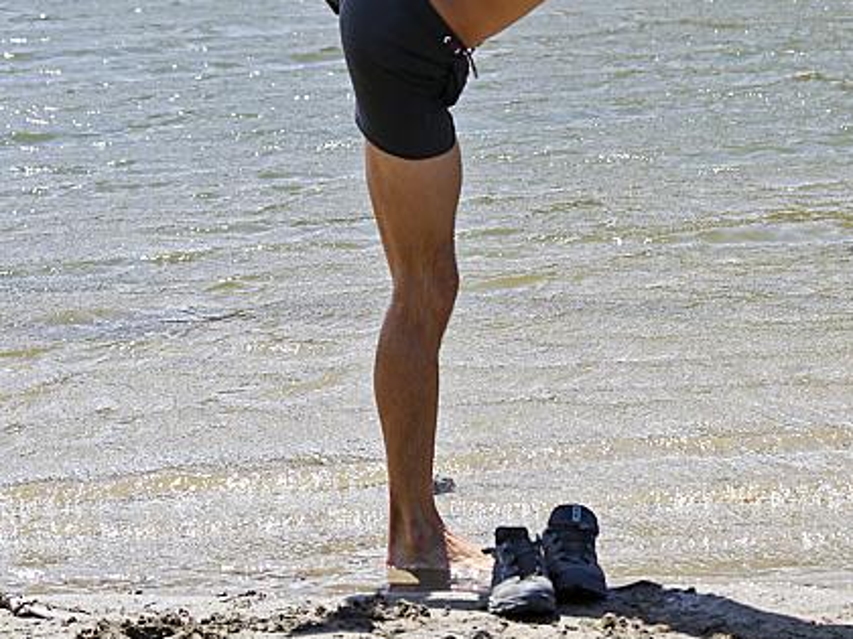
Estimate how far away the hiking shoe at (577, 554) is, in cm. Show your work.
Opposite edges: (565, 503), (578, 604)
Real size across the view: about 20.0 cm
Size in pixels = sqrt((578 - 565)^2 + (604 - 503)^2) = 102 px
Focal length: about 2360 px
Depth = focal length * real size / size in pixels = 2360 * 20.0 / 102 = 462.7 cm
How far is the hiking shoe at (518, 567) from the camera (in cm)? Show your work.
Opposite edges: (522, 526), (522, 621)
Real size across the view: about 18.1 cm
Size in pixels = 621 - 526 = 95 px
Depth = focal length * real size / size in pixels = 2360 * 18.1 / 95 = 449.6 cm
